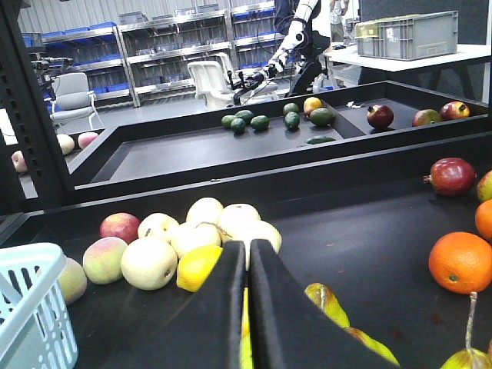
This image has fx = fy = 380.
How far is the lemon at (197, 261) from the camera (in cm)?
57.8
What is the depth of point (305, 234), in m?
0.70
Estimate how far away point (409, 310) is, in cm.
49.3
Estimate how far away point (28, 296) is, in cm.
38.1
